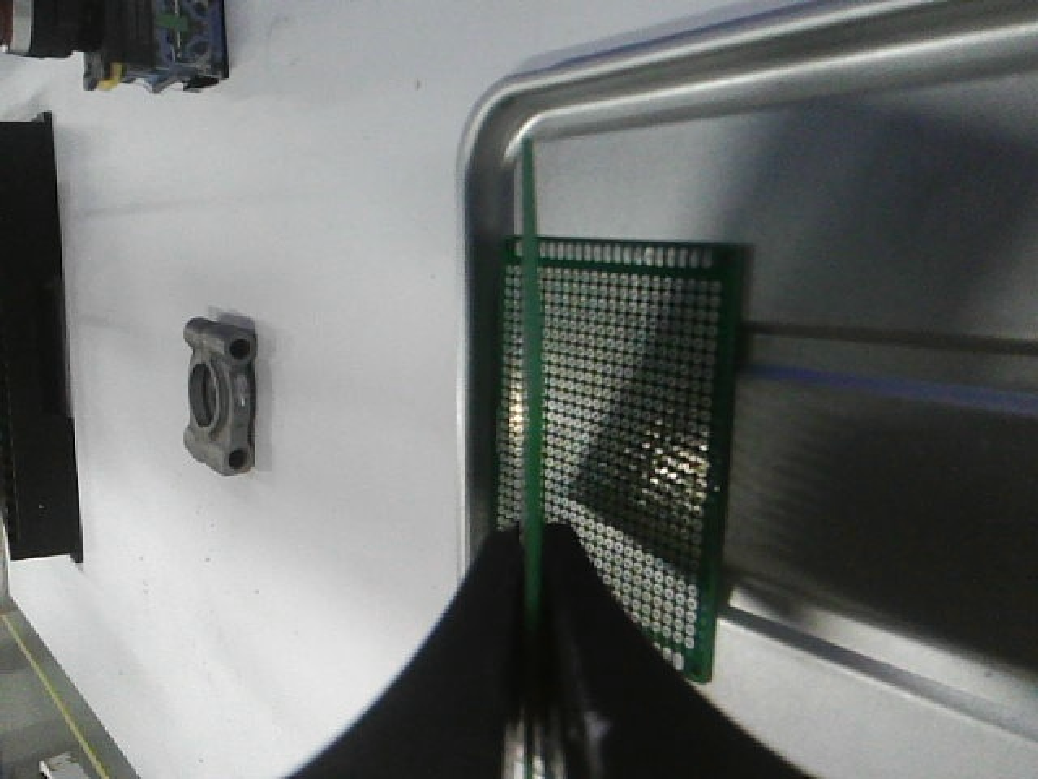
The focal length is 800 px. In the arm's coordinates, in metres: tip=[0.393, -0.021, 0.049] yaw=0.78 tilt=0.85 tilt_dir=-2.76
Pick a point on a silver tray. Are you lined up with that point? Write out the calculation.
Silver tray: pixel (479, 195)
Spot straight below the gripper: (703, 533)
Offset right in the picture ≈ -0.053 m
Offset up in the picture ≈ 0.067 m
Picture right, in the arm's axes = (cos(yaw), sin(yaw)) = (cos(0.78), sin(0.78)) = (0.711, 0.703)
Picture up, in the arm's axes = (-sin(yaw), cos(yaw)) = (-0.703, 0.711)
Move = offset right × picture right + offset up × picture up = -0.053 × (0.711, 0.703) + 0.067 × (-0.703, 0.711) = (-0.085, 0.010) m
New position = tip + move = (0.393, -0.021) + (-0.085, 0.010) = (0.308, -0.011) m
Length of the move = √((-0.085)² + 0.010²) = 0.086 m
Lined up (within 0.02 m)? 0.086 ≥ 0.02, so no
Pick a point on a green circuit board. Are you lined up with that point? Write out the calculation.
Green circuit board: pixel (531, 325)
Spot straight below the gripper: (703, 533)
Offset right in the picture ≈ -0.005 m
Offset up in the picture ≈ 0.039 m
Picture right, in the arm's axes = (cos(yaw), sin(yaw)) = (cos(0.78), sin(0.78)) = (0.711, 0.703)
Picture up, in the arm's axes = (-sin(yaw), cos(yaw)) = (-0.703, 0.711)
Move = offset right × picture right + offset up × picture up = -0.005 × (0.711, 0.703) + 0.039 × (-0.703, 0.711) = (-0.031, 0.024) m
New position = tip + move = (0.393, -0.021) + (-0.031, 0.024) = (0.362, 0.003) m
Length of the move = √((-0.031)² + 0.024²) = 0.039 m
Lined up (within 0.02 m)? 0.039 ≥ 0.02, so no
